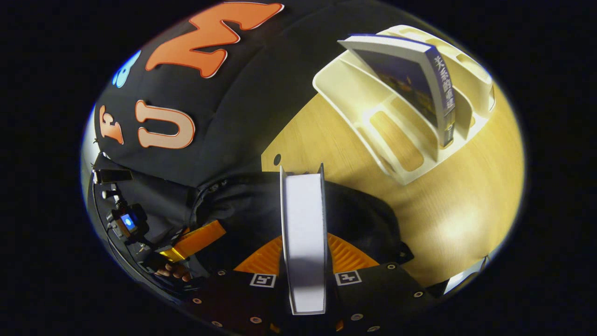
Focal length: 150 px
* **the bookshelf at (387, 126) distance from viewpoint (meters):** 0.291
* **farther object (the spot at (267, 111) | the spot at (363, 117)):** spot at (267, 111)
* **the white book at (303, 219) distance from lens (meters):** 0.117
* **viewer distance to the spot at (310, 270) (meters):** 0.099
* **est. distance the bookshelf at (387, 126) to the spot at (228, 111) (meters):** 0.516
